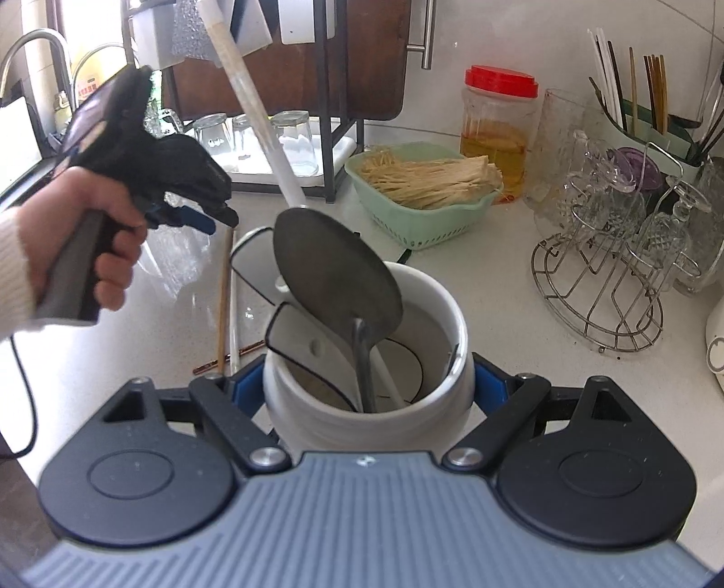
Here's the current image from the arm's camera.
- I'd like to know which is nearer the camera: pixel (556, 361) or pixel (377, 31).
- pixel (556, 361)
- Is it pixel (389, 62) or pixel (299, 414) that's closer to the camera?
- pixel (299, 414)
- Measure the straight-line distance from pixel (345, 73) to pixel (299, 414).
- ~402 millimeters
